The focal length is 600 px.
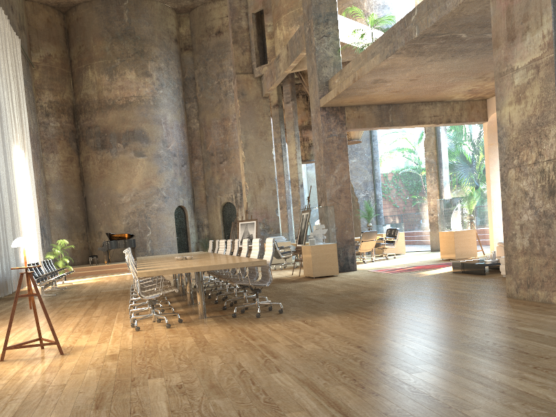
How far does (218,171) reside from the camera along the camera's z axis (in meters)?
28.2

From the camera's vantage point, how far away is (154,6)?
2742 cm

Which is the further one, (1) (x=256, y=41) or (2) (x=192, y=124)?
(2) (x=192, y=124)

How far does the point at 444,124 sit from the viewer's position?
49.5 ft

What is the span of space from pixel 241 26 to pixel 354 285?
42.7ft

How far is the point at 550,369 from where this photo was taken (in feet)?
13.6

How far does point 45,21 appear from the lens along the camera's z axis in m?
26.6

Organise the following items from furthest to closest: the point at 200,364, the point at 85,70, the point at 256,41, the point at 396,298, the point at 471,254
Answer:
the point at 85,70, the point at 256,41, the point at 471,254, the point at 396,298, the point at 200,364

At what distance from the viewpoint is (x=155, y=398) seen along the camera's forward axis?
415 centimetres

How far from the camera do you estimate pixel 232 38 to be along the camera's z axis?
69.5 feet

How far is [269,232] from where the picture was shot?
2106 cm

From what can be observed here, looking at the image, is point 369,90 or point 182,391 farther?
point 369,90

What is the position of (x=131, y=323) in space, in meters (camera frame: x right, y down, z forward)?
(-1.95, 1.52, 7.86)

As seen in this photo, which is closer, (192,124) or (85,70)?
(85,70)

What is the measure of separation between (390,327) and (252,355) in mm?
1687

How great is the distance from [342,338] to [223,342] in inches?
49.2

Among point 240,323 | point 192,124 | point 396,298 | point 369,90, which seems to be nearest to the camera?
point 240,323

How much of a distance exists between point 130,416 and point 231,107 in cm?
2482

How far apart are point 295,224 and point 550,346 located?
620 inches

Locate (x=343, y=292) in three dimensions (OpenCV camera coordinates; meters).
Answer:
(1.09, 1.39, 10.03)

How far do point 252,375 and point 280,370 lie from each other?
0.77ft

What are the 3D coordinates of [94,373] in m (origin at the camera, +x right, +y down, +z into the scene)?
(-1.62, 1.45, 5.17)

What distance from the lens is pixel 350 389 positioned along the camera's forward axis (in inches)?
158
